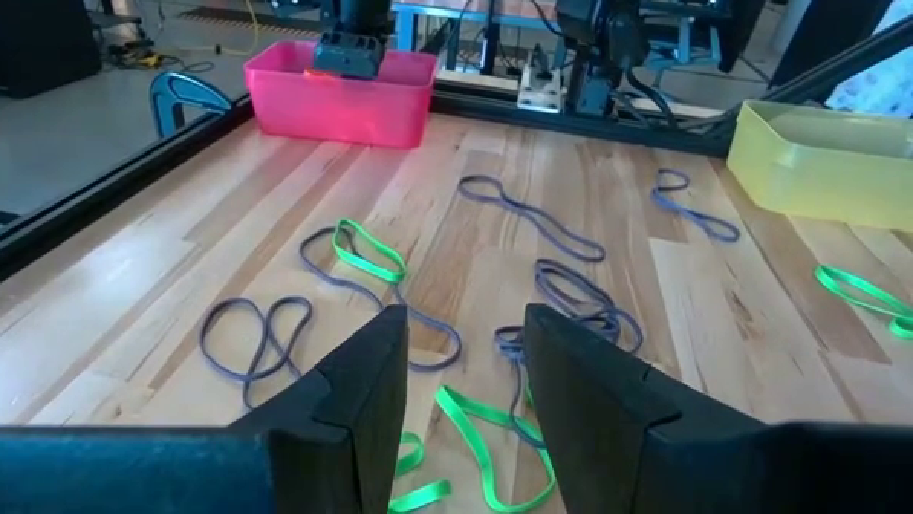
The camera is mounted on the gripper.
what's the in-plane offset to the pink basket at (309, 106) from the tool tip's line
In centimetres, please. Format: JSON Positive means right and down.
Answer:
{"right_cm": -12.6, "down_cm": -1.6}
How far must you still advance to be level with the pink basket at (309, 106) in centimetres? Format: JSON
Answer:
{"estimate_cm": 40.0}
